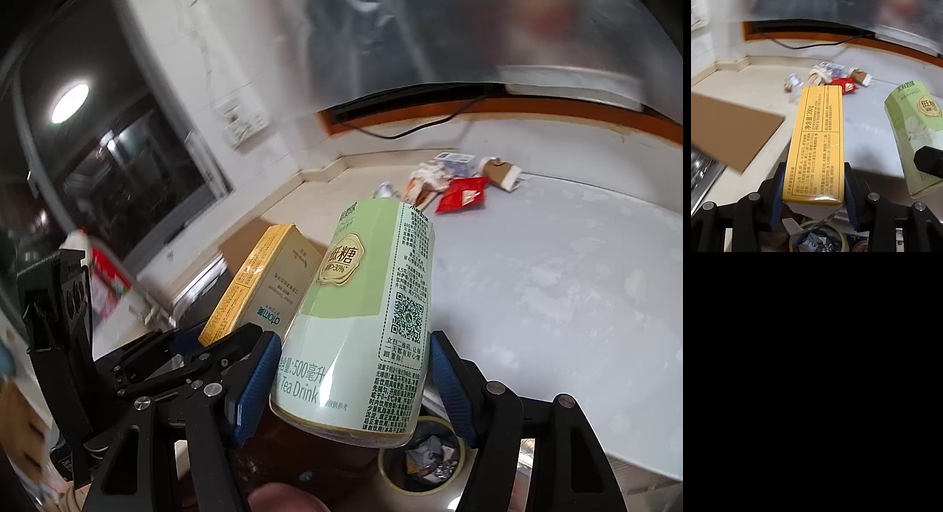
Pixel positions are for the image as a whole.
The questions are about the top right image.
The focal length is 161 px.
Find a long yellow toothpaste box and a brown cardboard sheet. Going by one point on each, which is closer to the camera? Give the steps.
Long yellow toothpaste box: pixel (816, 141), depth ≈ 11.1 cm
Brown cardboard sheet: pixel (725, 129), depth ≈ 33.8 cm
Comparison: 11.1 < 33.8
Answer: long yellow toothpaste box
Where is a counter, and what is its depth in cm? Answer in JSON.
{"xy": [871, 105], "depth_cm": 43.2}
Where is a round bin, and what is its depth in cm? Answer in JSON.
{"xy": [816, 245], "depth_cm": 66.5}
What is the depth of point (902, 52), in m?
0.464
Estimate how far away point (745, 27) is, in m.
0.571
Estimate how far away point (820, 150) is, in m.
0.107
